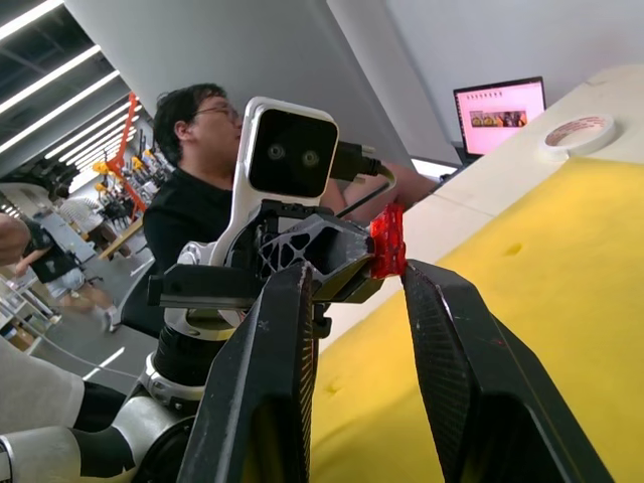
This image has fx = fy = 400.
Determine the additional camera distance of the person @ x=196, y=192 over pixel x=622, y=130. Give it in millimeters. No need to be exact. Number only. 326
Next, the distance between pixel x=348, y=281 and pixel x=173, y=142. Give it in millimeters. No need to be exact. Number only. 926
Estimate the camera's range to pixel x=386, y=274. Give it in millimeters. No need to be exact. Number only. 101
Looking at this photo, what's the depth of pixel x=348, y=281? Give it in millimeters. No need to be exact. Number only. 110
